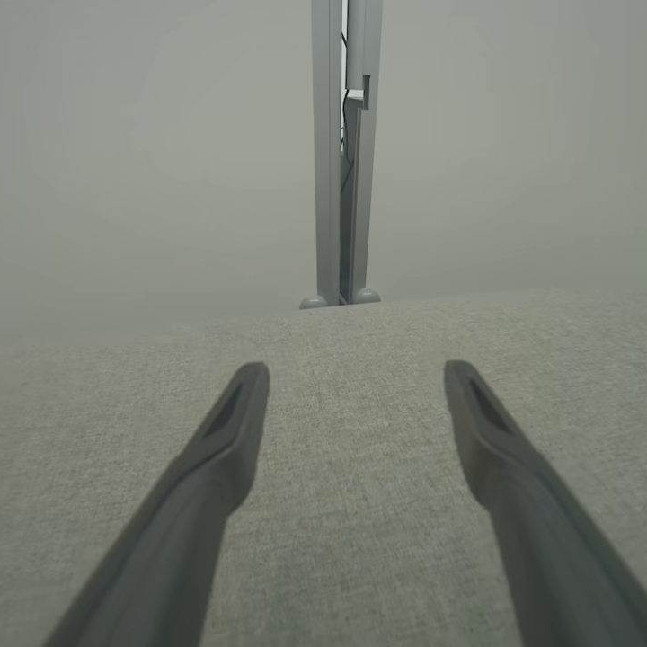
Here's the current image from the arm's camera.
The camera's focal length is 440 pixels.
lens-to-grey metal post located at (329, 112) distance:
48.8 cm.
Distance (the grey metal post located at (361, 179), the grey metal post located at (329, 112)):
8.4 cm.
